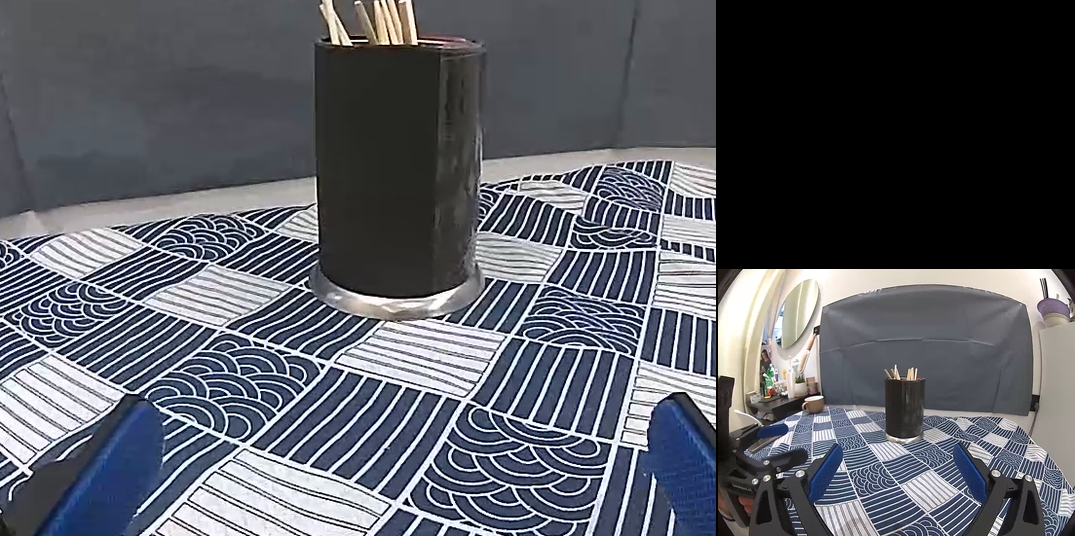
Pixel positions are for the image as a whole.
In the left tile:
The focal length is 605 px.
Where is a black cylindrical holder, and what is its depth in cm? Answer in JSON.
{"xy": [399, 172], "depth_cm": 33.0}
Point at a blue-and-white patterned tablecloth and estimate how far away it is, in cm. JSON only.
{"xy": [367, 474], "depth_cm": 23.5}
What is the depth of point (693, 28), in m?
0.712
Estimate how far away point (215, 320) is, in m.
0.348
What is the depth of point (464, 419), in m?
0.268
